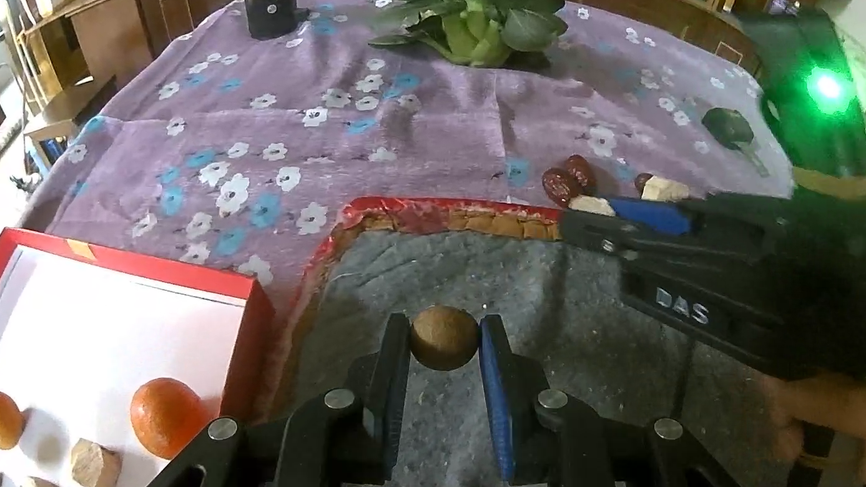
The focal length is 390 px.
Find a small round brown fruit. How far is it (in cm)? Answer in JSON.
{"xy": [444, 344], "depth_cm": 10.7}
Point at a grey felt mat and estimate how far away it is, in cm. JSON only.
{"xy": [572, 328], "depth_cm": 17.5}
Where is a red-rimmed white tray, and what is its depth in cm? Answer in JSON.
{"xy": [248, 291], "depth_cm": 15.1}
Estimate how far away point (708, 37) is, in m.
1.007
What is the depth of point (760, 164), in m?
0.300
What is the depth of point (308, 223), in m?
0.204
